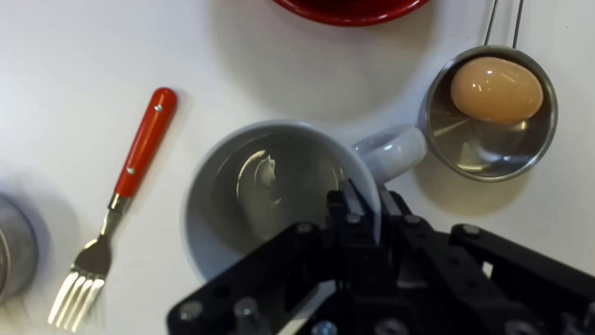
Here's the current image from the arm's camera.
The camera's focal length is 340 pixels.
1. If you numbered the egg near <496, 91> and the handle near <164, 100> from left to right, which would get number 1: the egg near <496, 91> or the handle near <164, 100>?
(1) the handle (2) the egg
(1) the handle
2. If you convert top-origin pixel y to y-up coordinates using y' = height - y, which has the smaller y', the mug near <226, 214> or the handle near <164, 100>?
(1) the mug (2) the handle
(1) the mug
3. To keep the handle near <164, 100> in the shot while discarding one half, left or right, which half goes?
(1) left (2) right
(2) right
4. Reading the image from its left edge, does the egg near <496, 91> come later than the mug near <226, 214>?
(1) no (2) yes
(2) yes
